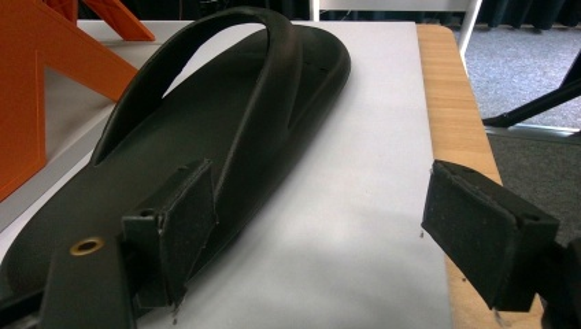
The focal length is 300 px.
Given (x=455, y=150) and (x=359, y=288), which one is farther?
(x=455, y=150)

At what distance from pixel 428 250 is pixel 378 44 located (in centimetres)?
23.8

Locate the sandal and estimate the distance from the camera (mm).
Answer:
(206, 129), 182 mm

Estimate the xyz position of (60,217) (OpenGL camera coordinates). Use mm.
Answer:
(-106, -25, -137)

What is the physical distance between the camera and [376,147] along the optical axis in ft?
0.628

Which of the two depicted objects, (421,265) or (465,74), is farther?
(465,74)

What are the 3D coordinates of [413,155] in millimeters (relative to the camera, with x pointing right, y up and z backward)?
(76, 5, -184)

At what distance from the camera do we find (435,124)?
229mm

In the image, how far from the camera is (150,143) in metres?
0.172

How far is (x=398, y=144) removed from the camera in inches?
7.55

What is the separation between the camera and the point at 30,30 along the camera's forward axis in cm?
16.4

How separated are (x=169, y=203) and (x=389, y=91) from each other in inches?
8.39

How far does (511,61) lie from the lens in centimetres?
149.2

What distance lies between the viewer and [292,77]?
6.72 inches

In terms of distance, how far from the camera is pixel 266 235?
14.8cm

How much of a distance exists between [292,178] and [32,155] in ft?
0.497

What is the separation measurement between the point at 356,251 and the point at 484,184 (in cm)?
7.2

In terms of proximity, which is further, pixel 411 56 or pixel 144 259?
pixel 411 56
